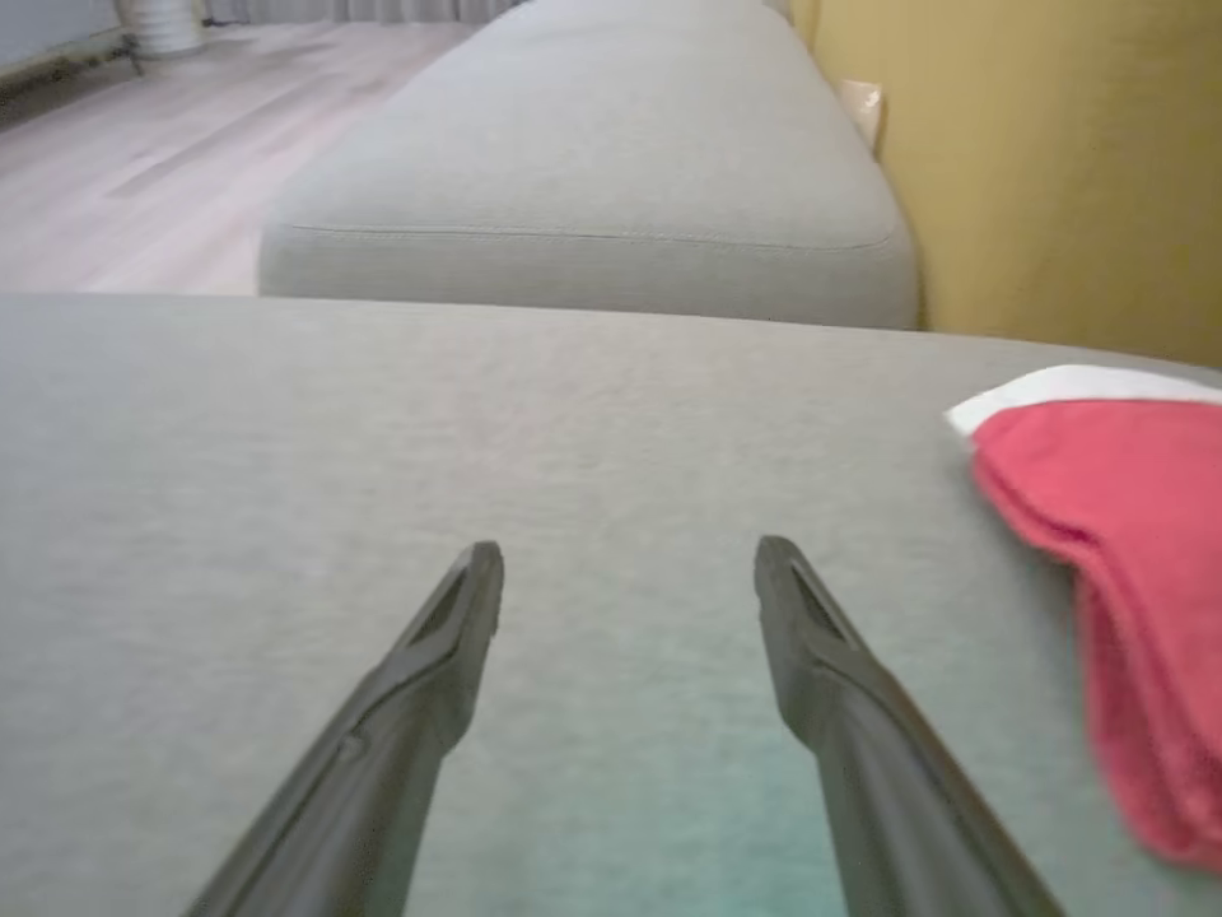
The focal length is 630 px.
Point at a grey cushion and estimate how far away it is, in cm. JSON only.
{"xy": [615, 163], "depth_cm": 51.3}
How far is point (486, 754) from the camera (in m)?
0.148
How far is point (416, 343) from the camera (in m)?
0.280
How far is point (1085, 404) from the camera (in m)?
0.198
